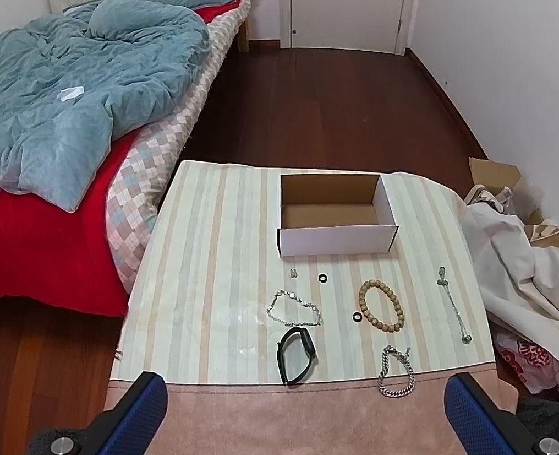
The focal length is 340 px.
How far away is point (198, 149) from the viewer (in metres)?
1.484

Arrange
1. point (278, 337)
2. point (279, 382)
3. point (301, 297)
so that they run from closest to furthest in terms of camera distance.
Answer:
point (279, 382), point (278, 337), point (301, 297)

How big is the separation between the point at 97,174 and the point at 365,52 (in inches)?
92.55

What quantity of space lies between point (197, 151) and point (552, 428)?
153.0 centimetres

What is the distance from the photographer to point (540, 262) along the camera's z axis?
72.7 cm

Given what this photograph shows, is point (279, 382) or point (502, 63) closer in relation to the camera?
point (279, 382)

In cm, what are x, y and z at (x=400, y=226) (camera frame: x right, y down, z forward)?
(21.7, -0.5, 58.0)

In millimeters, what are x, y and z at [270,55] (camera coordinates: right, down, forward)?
(-84, -1257, 2238)

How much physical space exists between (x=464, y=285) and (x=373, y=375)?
0.754ft

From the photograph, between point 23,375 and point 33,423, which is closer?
point 33,423

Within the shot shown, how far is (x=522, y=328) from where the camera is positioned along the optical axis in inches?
27.36

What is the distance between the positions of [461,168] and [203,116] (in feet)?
4.272

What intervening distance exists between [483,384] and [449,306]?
0.450 feet

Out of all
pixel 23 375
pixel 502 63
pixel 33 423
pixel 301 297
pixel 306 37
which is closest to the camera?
pixel 301 297

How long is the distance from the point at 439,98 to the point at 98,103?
1867 millimetres

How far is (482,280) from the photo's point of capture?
86.2 centimetres

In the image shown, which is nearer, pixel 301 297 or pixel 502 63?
pixel 301 297

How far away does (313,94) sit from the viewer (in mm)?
1807

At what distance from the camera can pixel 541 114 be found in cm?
89.5

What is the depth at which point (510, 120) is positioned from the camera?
1.109 metres

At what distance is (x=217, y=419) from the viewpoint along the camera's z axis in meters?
0.381

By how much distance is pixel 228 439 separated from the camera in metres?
0.364

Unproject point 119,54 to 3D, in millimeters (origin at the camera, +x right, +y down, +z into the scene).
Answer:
(-592, -654, 1031)
